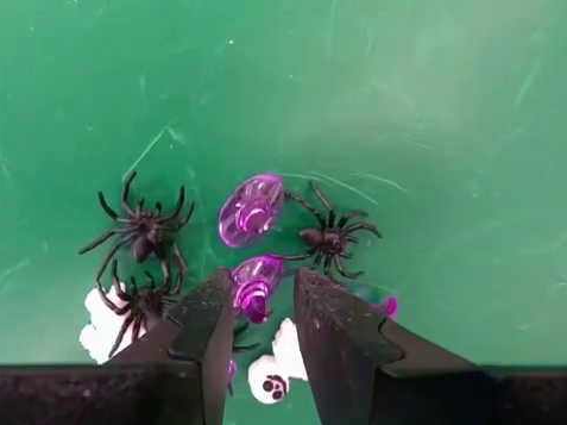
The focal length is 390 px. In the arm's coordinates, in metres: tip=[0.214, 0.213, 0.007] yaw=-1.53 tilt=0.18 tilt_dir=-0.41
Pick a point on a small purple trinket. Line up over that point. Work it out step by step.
Small purple trinket: at (251, 208)
Going straight down, the gripper lands at: (259, 272)
Offset right in the image ≈ -0.002 m
Offset up in the image ≈ 0.020 m
Image right, in the arm's axes = (cos(yaw), sin(yaw)) = (cos(-1.53), sin(-1.53)) = (0.041, -0.999)
Image up, in the arm's axes = (-sin(yaw), cos(yaw)) = (0.999, 0.041)
Move = offset right × image right + offset up × image up = -0.002 × (0.041, -0.999) + 0.020 × (0.999, 0.041) = (0.020, 0.003) m
Goal = tip + move = (0.214, 0.213) + (0.020, 0.003) = (0.234, 0.216) m
Distance to move = √(0.020² + 0.003²) = 0.02022 m
Lined up to begin with (within 0.02 m)? 0.02022 ≥ 0.02, so no
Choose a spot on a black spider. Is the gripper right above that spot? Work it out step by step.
Black spider: at (327, 238)
Going straight down, the gripper lands at: (259, 272)
Offset right in the image ≈ 0.021 m
Offset up in the image ≈ 0.010 m
Image right, in the arm's axes = (cos(yaw), sin(yaw)) = (cos(-1.53), sin(-1.53)) = (0.041, -0.999)
Image up, in the arm's axes = (-sin(yaw), cos(yaw)) = (0.999, 0.041)
Move = offset right × image right + offset up × image up = 0.021 × (0.041, -0.999) + 0.010 × (0.999, 0.041) = (0.011, -0.021) m
Goal = tip + move = (0.214, 0.213) + (0.011, -0.021) = (0.225, 0.192) m
Distance to move = √(0.011² + (-0.021)²) = 0.024 m
Lined up (within 0.02 m)? 0.024 ≥ 0.02, so no
